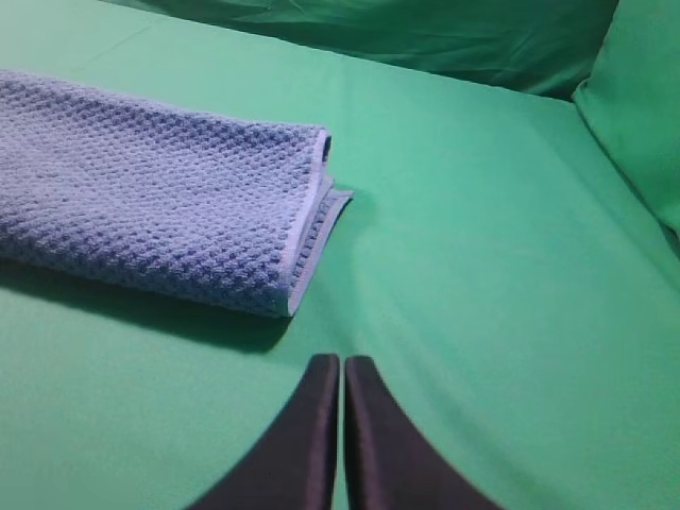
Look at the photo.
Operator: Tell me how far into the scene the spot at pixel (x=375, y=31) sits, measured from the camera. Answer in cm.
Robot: Its depth is about 67.9 cm.
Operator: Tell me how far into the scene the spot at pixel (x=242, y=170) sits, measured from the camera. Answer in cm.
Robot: Its depth is about 37.6 cm.
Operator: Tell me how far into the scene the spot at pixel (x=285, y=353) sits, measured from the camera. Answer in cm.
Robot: Its depth is about 28.1 cm.
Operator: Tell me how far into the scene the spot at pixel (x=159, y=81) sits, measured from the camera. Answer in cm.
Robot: Its depth is about 52.2 cm.
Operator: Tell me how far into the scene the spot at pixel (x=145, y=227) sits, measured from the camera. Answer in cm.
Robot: Its depth is about 29.8 cm.
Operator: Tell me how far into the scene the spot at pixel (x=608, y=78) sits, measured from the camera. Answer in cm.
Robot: Its depth is about 59.1 cm.
